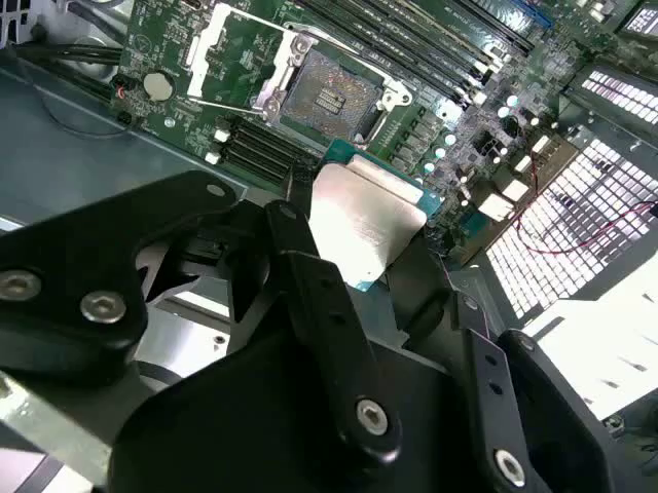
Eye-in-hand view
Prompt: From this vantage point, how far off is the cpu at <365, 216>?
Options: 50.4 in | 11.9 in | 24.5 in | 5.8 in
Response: 5.8 in

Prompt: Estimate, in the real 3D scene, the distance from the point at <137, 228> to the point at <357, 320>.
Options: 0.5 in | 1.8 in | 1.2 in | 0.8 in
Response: 1.8 in

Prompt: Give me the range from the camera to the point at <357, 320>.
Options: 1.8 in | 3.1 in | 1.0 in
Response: 3.1 in

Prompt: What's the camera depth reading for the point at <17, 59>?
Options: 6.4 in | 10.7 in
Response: 10.7 in

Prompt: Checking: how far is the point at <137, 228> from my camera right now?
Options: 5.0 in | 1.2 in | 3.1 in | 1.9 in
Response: 3.1 in

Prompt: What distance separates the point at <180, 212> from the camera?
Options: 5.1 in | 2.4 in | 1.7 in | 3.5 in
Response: 3.5 in

